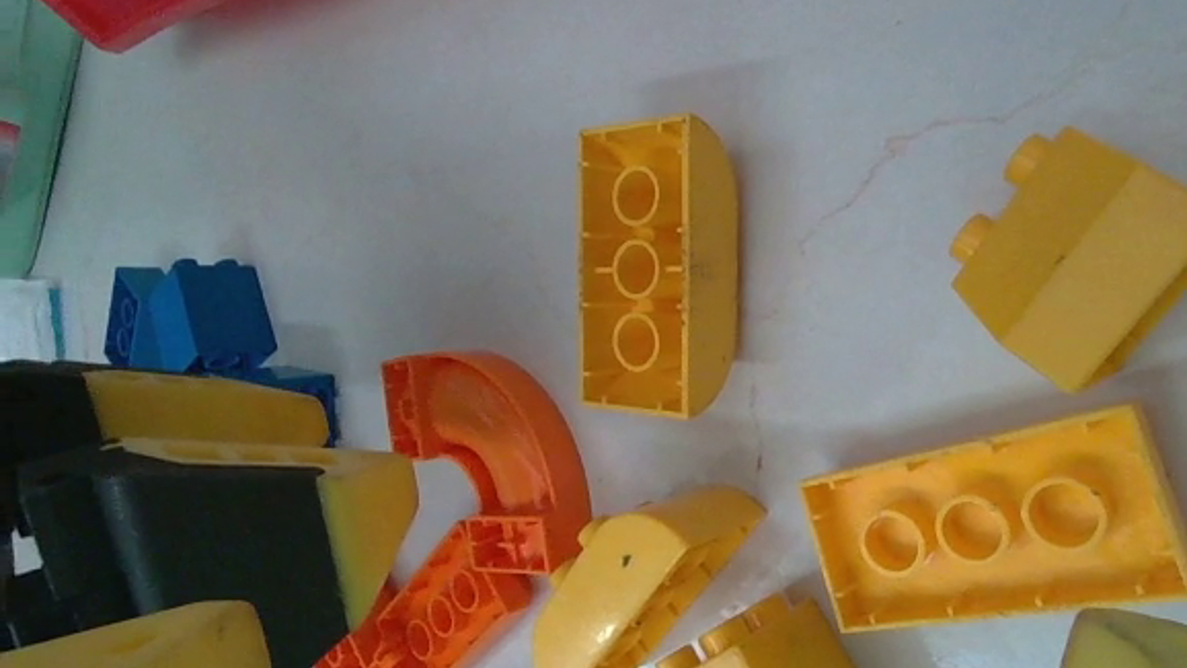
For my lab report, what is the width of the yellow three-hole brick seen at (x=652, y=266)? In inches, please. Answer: 1.4 inches
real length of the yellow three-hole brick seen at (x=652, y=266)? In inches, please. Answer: 2.5 inches
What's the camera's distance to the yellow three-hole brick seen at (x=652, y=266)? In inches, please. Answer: 7.2 inches
